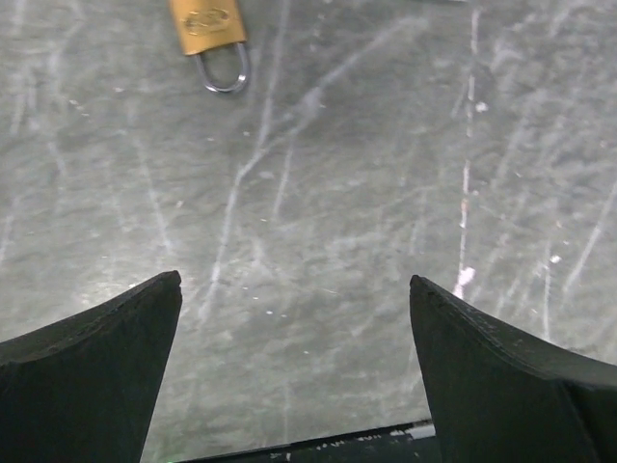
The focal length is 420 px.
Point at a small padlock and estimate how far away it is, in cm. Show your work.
Pixel: (205, 18)
Opposite edges: (183, 51), (245, 35)
Span in the image = sqrt((245 - 183)**2 + (51 - 35)**2) = 64 px
True span ~ 3.7 cm
Depth = focal length * true span / span in the image = 420 * 3.7 / 64 = 24.3 cm
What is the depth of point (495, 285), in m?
0.332
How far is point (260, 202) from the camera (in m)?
0.278
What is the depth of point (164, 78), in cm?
24.8
